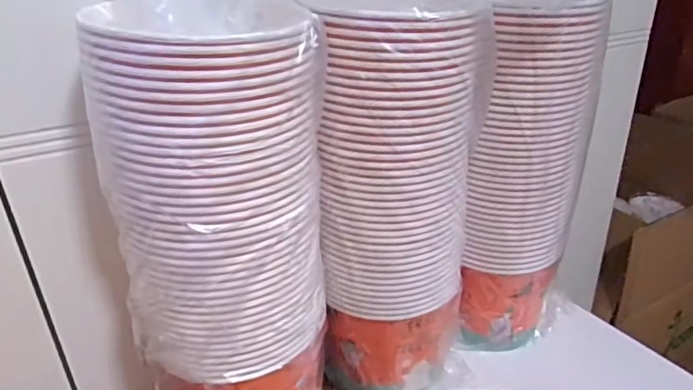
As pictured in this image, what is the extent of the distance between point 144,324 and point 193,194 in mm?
139

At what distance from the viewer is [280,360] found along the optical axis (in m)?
0.495

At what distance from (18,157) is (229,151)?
22.4cm

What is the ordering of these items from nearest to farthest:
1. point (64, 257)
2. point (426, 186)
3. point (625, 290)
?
point (426, 186) → point (64, 257) → point (625, 290)

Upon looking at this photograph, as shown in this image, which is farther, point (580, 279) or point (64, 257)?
point (580, 279)

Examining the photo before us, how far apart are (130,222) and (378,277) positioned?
22.3cm

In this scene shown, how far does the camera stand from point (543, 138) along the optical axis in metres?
0.539

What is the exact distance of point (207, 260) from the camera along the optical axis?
42.5cm

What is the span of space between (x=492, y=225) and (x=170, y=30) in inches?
14.58

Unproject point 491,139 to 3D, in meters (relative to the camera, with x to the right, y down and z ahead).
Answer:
(0.150, -0.057, 0.551)

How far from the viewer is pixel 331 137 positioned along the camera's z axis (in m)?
0.474

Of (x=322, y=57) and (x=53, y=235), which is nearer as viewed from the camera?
(x=322, y=57)

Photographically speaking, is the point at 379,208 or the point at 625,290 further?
the point at 625,290

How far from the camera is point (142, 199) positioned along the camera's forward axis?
0.416 m

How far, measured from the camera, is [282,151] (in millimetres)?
419

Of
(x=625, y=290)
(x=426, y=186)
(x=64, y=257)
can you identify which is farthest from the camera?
(x=625, y=290)

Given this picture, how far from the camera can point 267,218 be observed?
16.95 inches

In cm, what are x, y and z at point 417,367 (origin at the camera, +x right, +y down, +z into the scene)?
(8.1, 19.4, 60.4)

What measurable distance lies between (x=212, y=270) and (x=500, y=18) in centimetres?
33.4

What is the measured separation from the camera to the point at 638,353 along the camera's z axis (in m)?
0.695

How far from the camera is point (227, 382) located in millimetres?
476

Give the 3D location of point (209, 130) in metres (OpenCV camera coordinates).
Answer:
(-0.090, -0.043, 0.379)

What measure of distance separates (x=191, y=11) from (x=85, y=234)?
0.836ft
